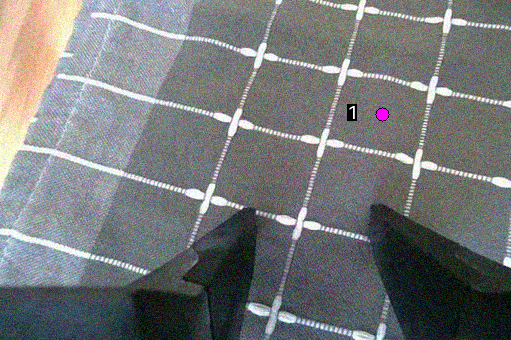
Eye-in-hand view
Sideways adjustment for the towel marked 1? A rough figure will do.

Right 3 centimeters

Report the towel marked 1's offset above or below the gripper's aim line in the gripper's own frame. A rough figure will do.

Up 3 centimeters

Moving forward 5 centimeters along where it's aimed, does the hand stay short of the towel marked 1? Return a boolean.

False

